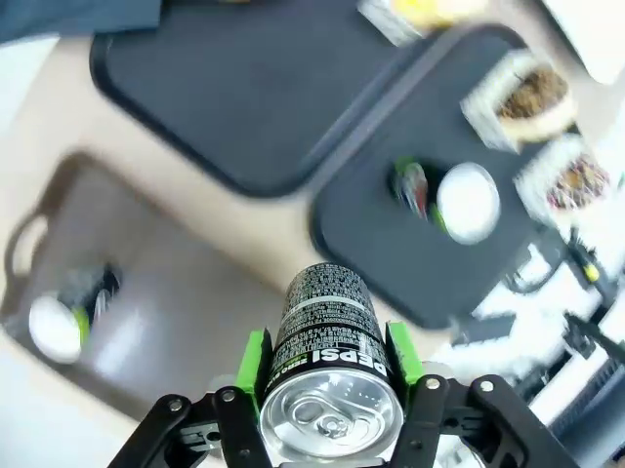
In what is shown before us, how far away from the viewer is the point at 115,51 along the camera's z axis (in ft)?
0.860

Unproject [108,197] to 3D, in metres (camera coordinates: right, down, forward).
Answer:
(-0.201, -0.041, 0.309)

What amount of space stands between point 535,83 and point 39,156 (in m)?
0.504

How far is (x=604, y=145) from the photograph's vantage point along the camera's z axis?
38.2cm

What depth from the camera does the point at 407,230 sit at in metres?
0.374

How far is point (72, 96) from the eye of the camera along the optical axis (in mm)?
269

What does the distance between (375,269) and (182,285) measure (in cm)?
20.9

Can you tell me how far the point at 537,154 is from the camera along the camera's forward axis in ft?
1.212

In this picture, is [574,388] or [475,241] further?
[574,388]

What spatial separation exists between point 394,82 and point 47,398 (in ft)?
2.026

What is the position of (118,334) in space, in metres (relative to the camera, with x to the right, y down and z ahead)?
(-0.227, 0.112, 0.362)

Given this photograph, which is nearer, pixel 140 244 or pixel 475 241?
pixel 140 244

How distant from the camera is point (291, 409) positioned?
0.101m

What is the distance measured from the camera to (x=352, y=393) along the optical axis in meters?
0.099

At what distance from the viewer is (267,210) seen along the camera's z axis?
342mm

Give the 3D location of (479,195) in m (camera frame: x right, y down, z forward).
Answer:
(0.124, -0.033, 0.243)

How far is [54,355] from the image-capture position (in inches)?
9.19

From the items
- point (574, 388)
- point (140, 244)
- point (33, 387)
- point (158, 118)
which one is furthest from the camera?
point (574, 388)

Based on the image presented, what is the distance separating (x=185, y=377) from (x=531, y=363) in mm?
792

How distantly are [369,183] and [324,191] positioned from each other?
46 millimetres

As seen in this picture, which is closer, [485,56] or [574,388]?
[485,56]

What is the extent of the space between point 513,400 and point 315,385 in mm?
60

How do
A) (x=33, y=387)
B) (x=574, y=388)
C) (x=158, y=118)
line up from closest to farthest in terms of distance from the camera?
(x=158, y=118), (x=33, y=387), (x=574, y=388)
